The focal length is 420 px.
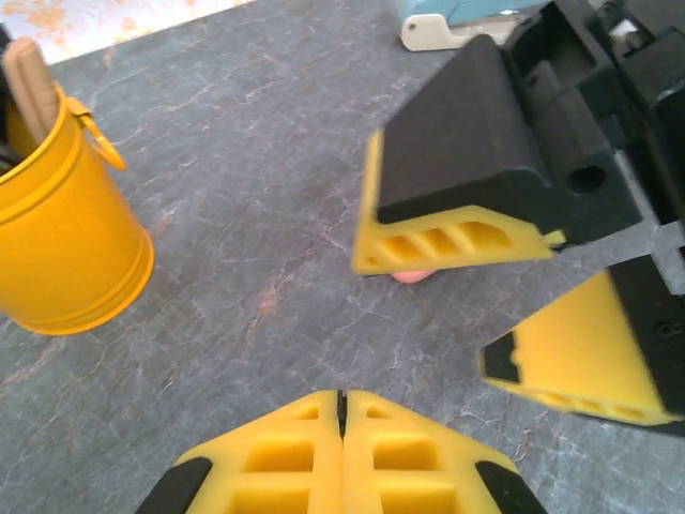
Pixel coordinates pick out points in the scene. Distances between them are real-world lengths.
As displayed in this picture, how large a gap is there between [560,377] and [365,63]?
13.62 inches

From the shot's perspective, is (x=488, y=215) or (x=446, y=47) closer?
(x=488, y=215)

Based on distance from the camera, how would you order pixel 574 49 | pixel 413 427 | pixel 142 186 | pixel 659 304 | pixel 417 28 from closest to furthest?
1. pixel 413 427
2. pixel 574 49
3. pixel 659 304
4. pixel 142 186
5. pixel 417 28

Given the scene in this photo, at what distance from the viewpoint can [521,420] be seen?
223 millimetres

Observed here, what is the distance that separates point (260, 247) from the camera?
28.5 cm

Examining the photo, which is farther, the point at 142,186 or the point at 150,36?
the point at 150,36

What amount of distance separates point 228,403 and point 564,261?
0.754ft

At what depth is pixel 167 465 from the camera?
0.210m

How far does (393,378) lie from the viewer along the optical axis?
236mm

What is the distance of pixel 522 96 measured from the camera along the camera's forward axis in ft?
0.296

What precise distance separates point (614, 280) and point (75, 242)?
241 millimetres

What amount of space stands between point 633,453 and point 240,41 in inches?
18.13

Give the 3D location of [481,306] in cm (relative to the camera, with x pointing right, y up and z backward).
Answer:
(8.9, -3.0, -26.1)

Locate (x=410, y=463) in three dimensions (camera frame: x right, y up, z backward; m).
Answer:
(0.013, -0.035, -0.072)

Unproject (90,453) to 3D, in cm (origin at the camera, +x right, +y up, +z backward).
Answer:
(-12.6, -10.0, -21.3)

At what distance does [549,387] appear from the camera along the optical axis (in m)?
0.153

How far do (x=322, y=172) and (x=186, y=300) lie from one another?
138 mm

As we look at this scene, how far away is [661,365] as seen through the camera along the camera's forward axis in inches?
5.30

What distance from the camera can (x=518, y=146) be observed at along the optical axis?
7.5 cm

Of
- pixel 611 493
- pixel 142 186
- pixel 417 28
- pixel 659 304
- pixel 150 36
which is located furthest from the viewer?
pixel 150 36

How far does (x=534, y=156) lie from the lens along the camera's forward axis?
0.075m

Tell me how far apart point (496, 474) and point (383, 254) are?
60 millimetres
